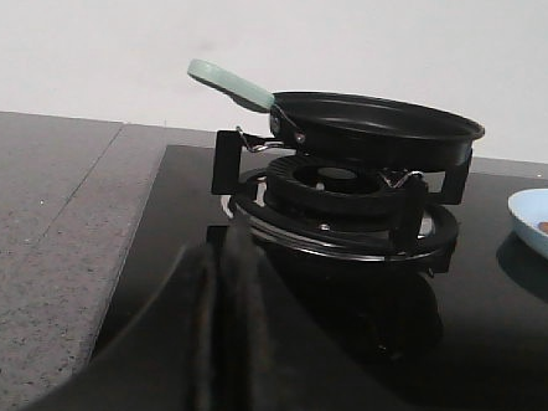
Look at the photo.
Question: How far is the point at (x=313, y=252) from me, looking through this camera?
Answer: Roughly 413 millimetres.

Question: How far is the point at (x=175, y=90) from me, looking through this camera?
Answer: Roughly 728 millimetres.

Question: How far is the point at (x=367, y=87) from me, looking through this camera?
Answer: Roughly 746 millimetres.

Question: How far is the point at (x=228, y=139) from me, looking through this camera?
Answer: Roughly 448 millimetres.

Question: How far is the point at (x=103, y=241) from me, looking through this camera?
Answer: Roughly 409 millimetres.

